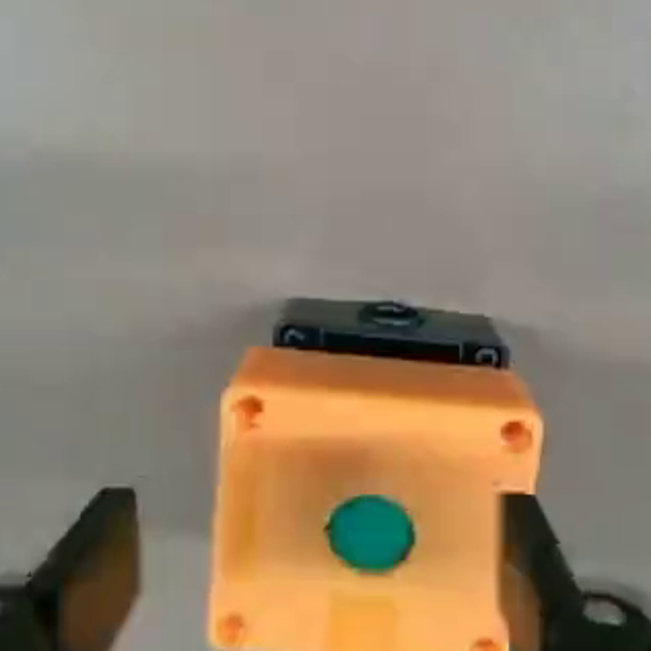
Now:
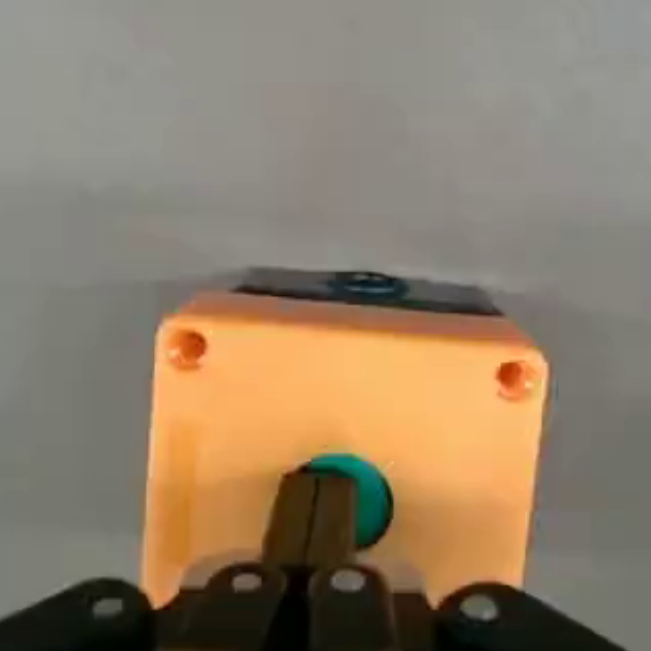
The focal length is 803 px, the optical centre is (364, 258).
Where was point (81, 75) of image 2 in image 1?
[147, 134]
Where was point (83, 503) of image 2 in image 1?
[145, 497]
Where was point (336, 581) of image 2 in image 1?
on the gripper
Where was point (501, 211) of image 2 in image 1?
[507, 253]
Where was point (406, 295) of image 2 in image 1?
[424, 330]
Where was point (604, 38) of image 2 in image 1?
[599, 105]
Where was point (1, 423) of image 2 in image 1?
[75, 428]
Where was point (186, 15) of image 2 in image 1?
[237, 84]
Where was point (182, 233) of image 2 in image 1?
[232, 269]
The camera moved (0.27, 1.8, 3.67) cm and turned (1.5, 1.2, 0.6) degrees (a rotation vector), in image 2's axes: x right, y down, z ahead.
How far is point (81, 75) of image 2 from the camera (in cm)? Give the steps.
Same point in image 1: (147, 134)
Lens distortion: small
With the camera's turn undone = (147, 134) rotated by (-1.5, -1.2, -0.6) degrees = (128, 157)
Shift in y = 157 - 75 = 82 px
Pixels from centre = 157 - 258 = -101 px
Depth = (focal length * move down - pixels from centre * move ahead) / shift = (803 * 1.8 - (-101) * 3.67) / 82 = (1445.4 - (-370.67)) / 82 = 1816.07 / 82 = 22.1 cm
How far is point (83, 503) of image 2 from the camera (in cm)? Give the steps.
Same point in image 1: (145, 497)
Lens distortion: small
With the camera's turn undone = (145, 497) rotated by (-1.5, -1.2, -0.6) degrees = (128, 524)
Shift in x = 128 - 83 = 45 px
Pixels from centre = 128 - 364 = -236 px
Depth = (focal length * move right - pixels from centre * move ahead) / shift = (803 * 0.27 - (-236) * 3.67) / 45 = (216.81 - (-866.12)) / 45 = 1082.93 / 45 = 24.1 cm
